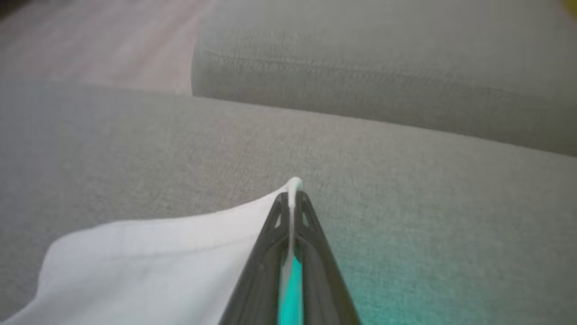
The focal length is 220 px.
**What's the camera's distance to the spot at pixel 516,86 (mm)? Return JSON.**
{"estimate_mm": 229}

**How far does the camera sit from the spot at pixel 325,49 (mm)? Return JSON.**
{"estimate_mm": 263}

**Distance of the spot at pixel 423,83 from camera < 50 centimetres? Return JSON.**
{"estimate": true}

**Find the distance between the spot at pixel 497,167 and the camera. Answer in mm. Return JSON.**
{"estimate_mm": 129}

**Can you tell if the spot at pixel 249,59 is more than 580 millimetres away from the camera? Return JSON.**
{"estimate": false}

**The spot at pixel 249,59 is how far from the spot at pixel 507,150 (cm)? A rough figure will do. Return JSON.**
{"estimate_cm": 27}

